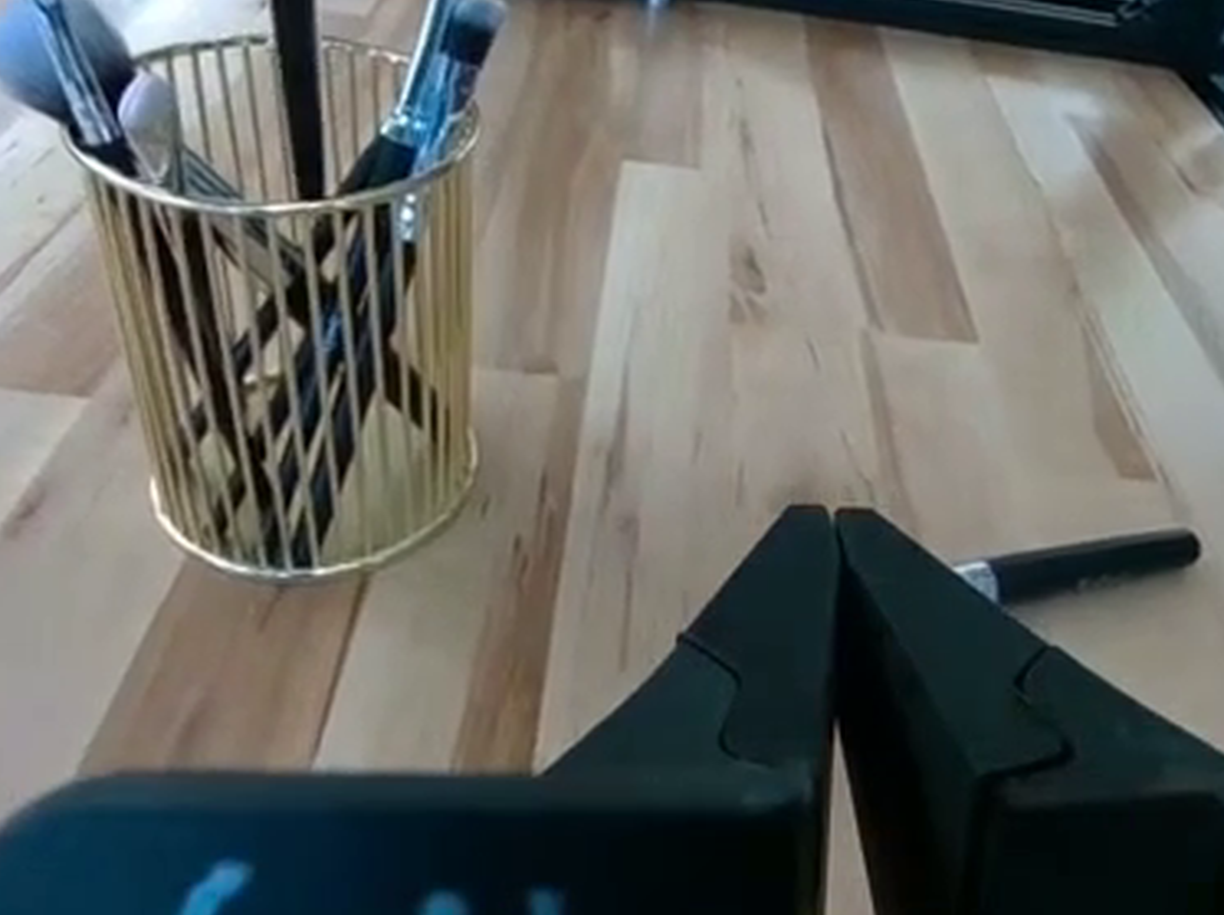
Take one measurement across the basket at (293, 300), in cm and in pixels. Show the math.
True size: about 7.3 cm
Opposite edges: (116, 308), (470, 308)
Size in the image = 470 - 116 = 354 px
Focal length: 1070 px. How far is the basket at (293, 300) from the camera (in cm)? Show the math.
Distance = focal length * true size / size in the image = 1070 * 7.3 / 354 = 22.1 cm
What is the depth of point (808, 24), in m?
0.585
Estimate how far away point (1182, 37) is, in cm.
60.7
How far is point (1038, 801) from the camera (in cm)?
5.5
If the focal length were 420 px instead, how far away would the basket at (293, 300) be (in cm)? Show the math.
Distance = focal length * true size / size in the image = 420 * 7.3 / 354 = 8.7 cm
